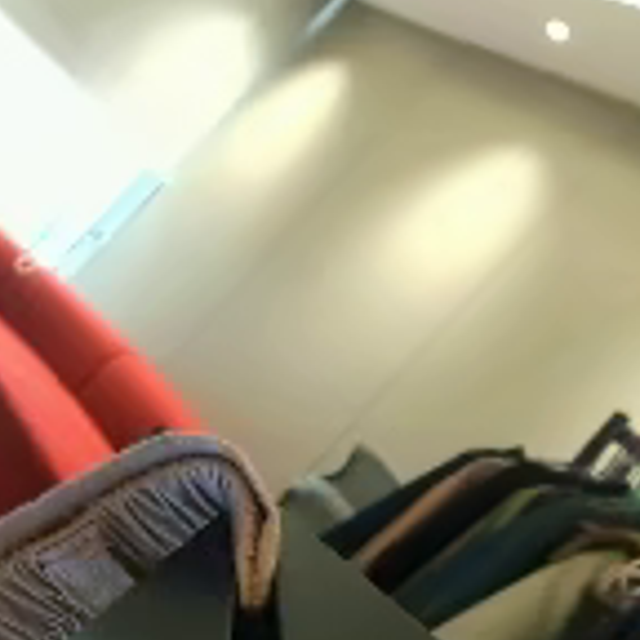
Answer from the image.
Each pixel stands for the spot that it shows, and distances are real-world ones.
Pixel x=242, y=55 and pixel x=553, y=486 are 2.97 m apart.
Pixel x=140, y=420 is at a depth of 3.15 m.
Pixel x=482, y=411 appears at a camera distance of 2.77 m.
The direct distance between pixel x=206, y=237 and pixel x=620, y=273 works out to 1.44 m.
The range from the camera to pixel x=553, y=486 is 1.26 m.
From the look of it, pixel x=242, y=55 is 3.93 m from the camera.
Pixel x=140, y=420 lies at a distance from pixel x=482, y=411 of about 1.02 m.
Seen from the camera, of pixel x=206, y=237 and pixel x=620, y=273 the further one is pixel x=206, y=237.
